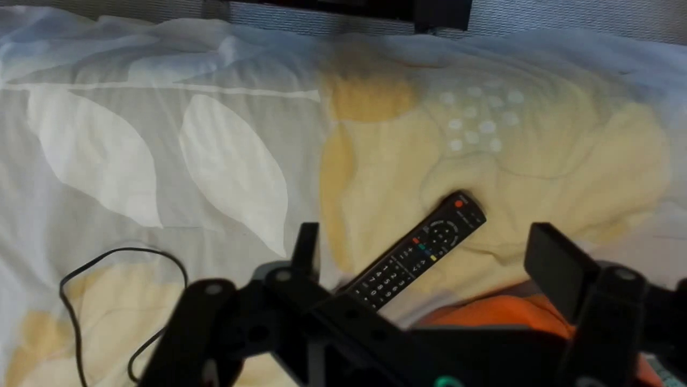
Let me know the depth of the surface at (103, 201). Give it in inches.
17 in.

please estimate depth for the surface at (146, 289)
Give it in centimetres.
47 cm.

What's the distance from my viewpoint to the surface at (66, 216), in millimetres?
427 mm.

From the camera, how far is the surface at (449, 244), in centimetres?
44 cm.

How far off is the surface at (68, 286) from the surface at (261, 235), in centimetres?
23 cm.

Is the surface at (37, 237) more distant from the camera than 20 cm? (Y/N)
Y.

